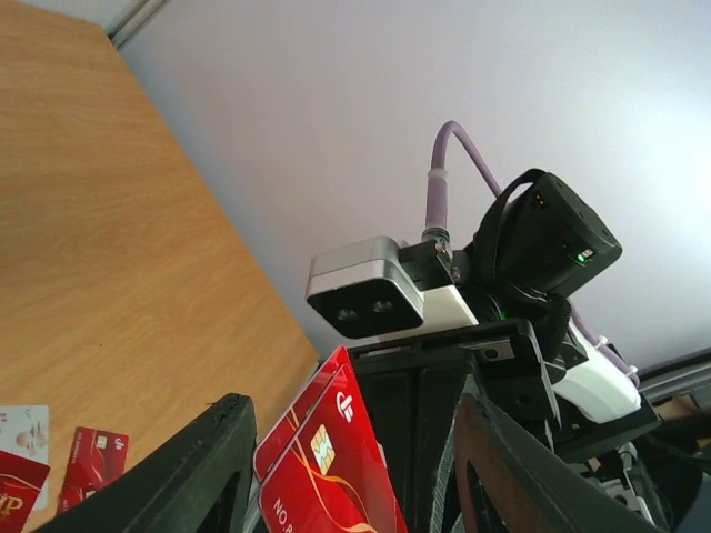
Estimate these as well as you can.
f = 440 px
Operator: Which half of the photo would you search to find the red credit card at (97, 455), right or left?
Robot: left
Operator: In the camera's view, which way, left or right, should the red credit card at (97, 455) be pushed to move it away from the gripper?
Robot: left
